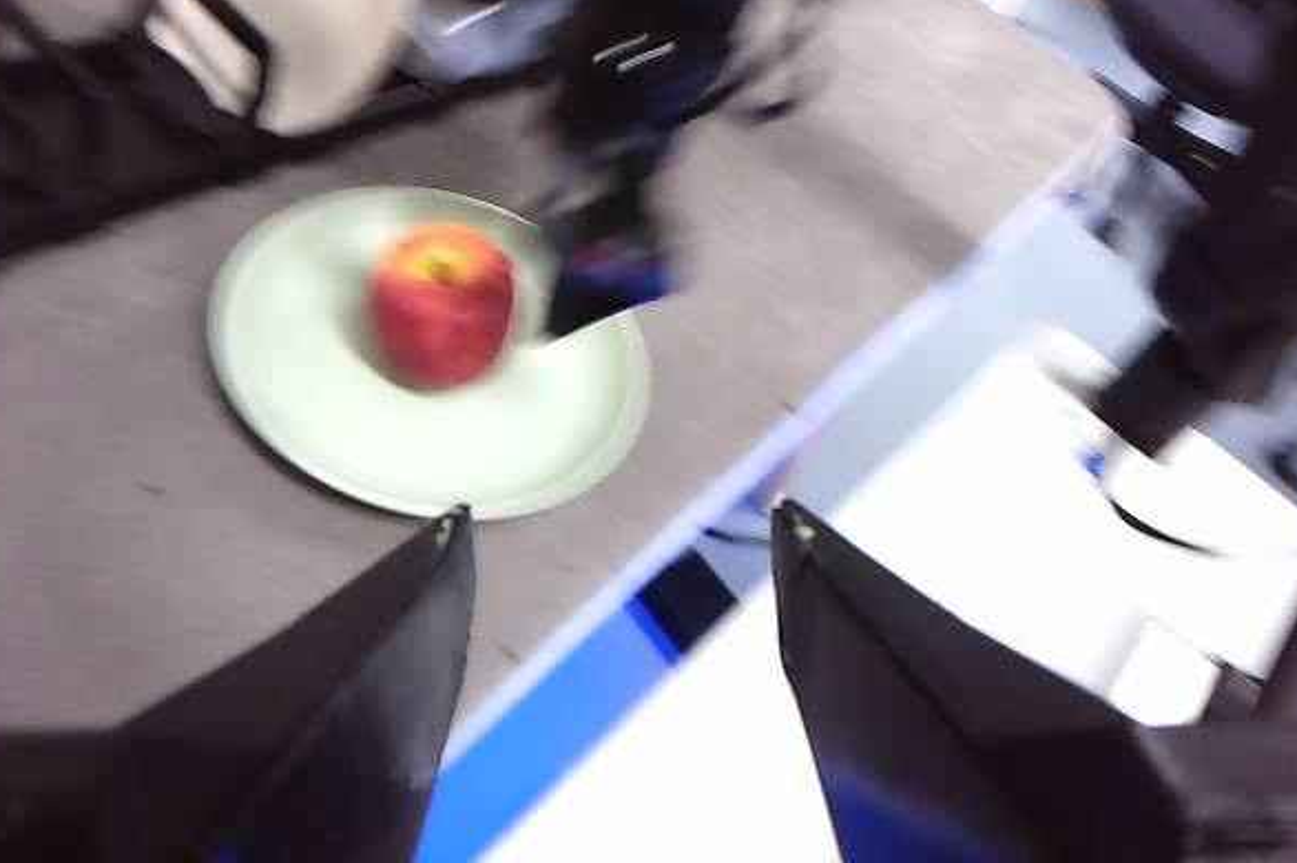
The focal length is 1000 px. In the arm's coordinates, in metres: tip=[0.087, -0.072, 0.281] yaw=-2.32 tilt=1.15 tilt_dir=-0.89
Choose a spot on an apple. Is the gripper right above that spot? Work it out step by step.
Apple: at (443, 286)
Where the gripper would land: below the image
Error right in the image ~ -0.019 m
Error up in the image ~ 0.253 m
Image right, in the arm's axes = (cos(yaw), sin(yaw)) = (cos(-2.32), sin(-2.32)) = (-0.681, -0.732)
Image up, in the arm's axes = (-sin(yaw), cos(yaw)) = (0.732, -0.681)
Move = error right * image right + error up * image up = -0.019 * (-0.681, -0.732) + 0.253 * (0.732, -0.681) = (0.198, -0.158) m
New position = tip + move = (0.087, -0.072) + (0.198, -0.158) = (0.285, -0.230) m
Distance to move = sqrt(0.198**2 + (-0.158)**2) = 0.253 m
Lined up (within 0.02 m)? 0.253 >= 0.02, so no
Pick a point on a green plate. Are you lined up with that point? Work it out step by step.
Green plate: at (507, 443)
Where the gripper would land: below the image
Error right in the image ~ 0.026 m
Error up in the image ~ 0.220 m
Image right, in the arm's axes = (cos(yaw), sin(yaw)) = (cos(-2.32), sin(-2.32)) = (-0.681, -0.732)
Image up, in the arm's axes = (-sin(yaw), cos(yaw)) = (0.732, -0.681)
Move = error right * image right + error up * image up = 0.026 * (-0.681, -0.732) + 0.220 * (0.732, -0.681) = (0.143, -0.169) m
New position = tip + move = (0.087, -0.072) + (0.143, -0.169) = (0.230, -0.241) m
Distance to move = sqrt(0.143**2 + (-0.169)**2) = 0.221 m
Lined up (within 0.02 m)? 0.221 >= 0.02, so no
